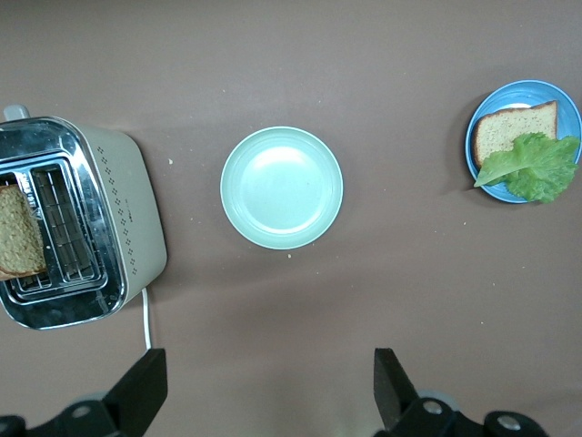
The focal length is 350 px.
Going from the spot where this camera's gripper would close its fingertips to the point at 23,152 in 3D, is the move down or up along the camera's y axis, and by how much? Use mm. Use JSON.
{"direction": "up", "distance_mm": 141}

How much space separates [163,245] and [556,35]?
2.411 feet

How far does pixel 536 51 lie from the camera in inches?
22.84

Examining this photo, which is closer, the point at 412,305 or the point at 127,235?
the point at 127,235

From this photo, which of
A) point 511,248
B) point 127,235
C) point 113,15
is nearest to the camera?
point 127,235

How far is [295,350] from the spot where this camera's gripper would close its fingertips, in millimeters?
506

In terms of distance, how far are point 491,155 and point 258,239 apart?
1.348ft

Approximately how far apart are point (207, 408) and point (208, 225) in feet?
1.131

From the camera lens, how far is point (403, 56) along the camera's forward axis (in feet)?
1.877

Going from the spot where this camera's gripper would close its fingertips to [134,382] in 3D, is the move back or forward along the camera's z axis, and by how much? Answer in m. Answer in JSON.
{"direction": "back", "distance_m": 0.043}

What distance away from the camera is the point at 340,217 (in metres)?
0.607

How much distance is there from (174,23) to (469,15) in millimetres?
475

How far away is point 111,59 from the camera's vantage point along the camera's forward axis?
553 mm

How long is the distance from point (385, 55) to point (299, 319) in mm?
469

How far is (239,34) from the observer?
21.88 inches

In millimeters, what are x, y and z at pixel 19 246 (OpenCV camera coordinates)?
(-317, 28, 404)

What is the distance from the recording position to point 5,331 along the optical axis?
2.011 feet

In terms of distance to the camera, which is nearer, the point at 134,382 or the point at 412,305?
the point at 134,382

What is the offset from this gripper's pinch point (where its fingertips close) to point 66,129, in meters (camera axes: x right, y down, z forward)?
(-0.247, -0.167, 0.231)

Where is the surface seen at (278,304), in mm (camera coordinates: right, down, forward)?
(-27, 145, 626)

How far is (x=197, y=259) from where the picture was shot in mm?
608

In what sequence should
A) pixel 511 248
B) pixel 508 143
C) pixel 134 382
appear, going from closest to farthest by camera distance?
pixel 134 382 → pixel 508 143 → pixel 511 248

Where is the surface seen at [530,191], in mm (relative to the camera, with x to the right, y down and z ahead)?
(394, -51, 582)

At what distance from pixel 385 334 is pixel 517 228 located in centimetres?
30.4

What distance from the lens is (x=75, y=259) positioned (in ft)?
1.403

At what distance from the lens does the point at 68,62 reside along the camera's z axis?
551 millimetres

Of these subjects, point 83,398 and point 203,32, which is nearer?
point 203,32
